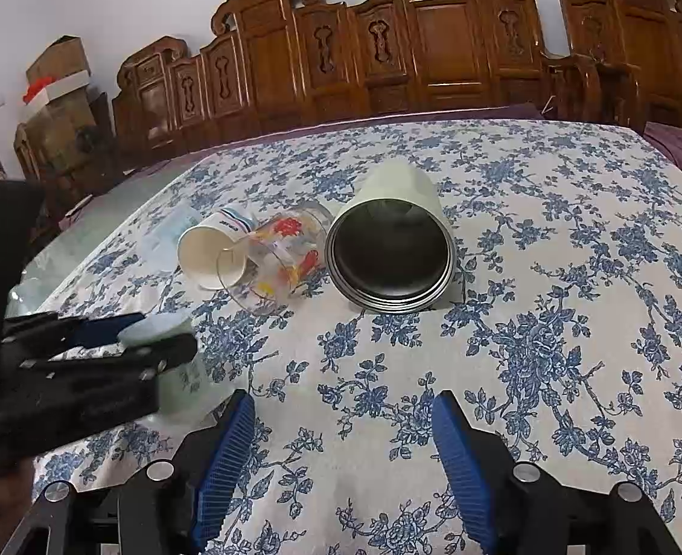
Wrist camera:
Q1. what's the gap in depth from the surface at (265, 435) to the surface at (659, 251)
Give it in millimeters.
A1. Approximately 45 mm.

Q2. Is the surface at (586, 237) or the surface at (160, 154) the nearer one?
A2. The surface at (586, 237).

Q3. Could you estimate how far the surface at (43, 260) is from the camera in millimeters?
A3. Approximately 667 mm.

